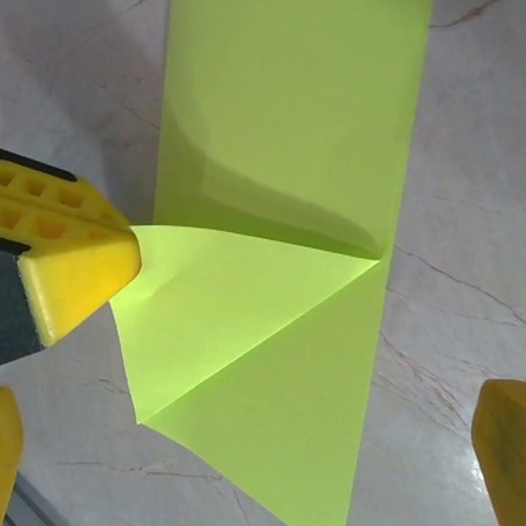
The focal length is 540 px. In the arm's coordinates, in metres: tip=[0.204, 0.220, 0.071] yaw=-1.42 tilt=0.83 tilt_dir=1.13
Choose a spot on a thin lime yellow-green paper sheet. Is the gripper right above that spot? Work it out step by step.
Thin lime yellow-green paper sheet: pixel (247, 317)
Where the gripper would land: (407, 340)
Error right in the image: about -0.055 m
Error up in the image: about -0.003 m
Image right, in the arm's axes = (cos(yaw), sin(yaw)) = (cos(-1.42), sin(-1.42)) = (0.150, -0.989)
Image up, in the arm's axes = (-sin(yaw), cos(yaw)) = (0.989, 0.150)
Move = error right * image right + error up * image up = -0.055 * (0.150, -0.989) + (-0.003) * (0.989, 0.150) = (-0.011, 0.054) m
New position = tip + move = (0.204, 0.220) + (-0.011, 0.054) = (0.193, 0.274) m
Distance to move = sqrt((-0.011)^2 + 0.054^2) = 0.055 m
Lined up (within 0.02 m)? 0.055 >= 0.02, so no
